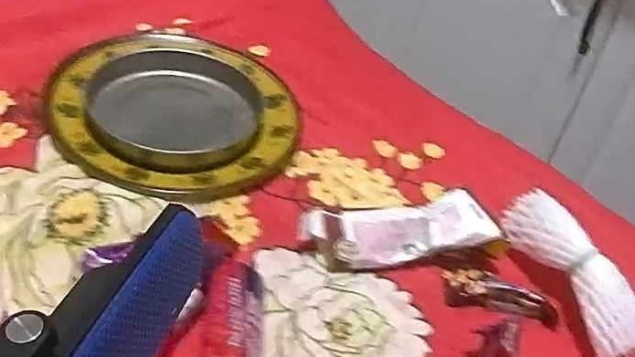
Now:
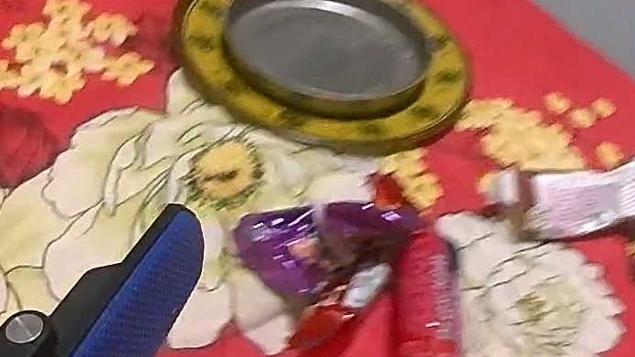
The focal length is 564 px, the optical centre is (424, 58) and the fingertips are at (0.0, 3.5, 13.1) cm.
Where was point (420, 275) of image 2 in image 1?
[220, 294]
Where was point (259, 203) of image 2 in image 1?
[102, 240]
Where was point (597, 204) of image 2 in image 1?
[406, 237]
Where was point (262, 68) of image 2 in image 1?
[114, 131]
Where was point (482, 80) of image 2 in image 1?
[312, 133]
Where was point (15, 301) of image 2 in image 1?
out of view
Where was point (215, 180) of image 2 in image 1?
[67, 222]
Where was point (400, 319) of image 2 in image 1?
[203, 330]
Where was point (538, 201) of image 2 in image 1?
[345, 235]
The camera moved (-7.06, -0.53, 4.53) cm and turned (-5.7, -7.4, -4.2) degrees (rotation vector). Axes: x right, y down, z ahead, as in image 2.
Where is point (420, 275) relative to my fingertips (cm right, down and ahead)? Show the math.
Same point in image 1: (220, 294)
Lens distortion: too large to triangulate
Depth ≈ 21.5 cm
Right of the camera ≈ -0.1 cm
Down from the camera ≈ 8.7 cm
From the fingertips = (right, down, depth) − fingertips = (-0.1, 8.7, 21.5) − (0.0, 3.5, 13.1) = (-0.1, 5.2, 8.4) cm
Would closing now pinch that exact spot? no
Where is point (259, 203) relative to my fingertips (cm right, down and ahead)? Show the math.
Same point in image 1: (102, 240)
Lens distortion: too large to triangulate
Depth ≈ 24.5 cm
Right of the camera ≈ -7.5 cm
Down from the camera ≈ 6.6 cm
From the fingertips = (right, down, depth) − fingertips = (-7.5, 6.6, 24.5) − (0.0, 3.5, 13.1) = (-7.5, 3.1, 11.4) cm
Would closing now pinch that exact spot? no
